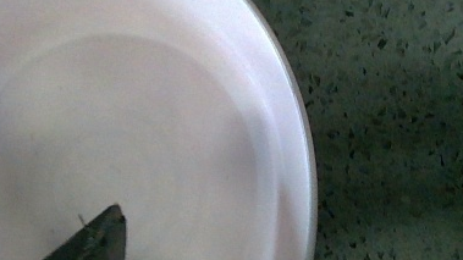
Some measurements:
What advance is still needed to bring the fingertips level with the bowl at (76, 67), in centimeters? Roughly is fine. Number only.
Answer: 5
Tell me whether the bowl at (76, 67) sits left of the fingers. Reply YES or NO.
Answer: YES
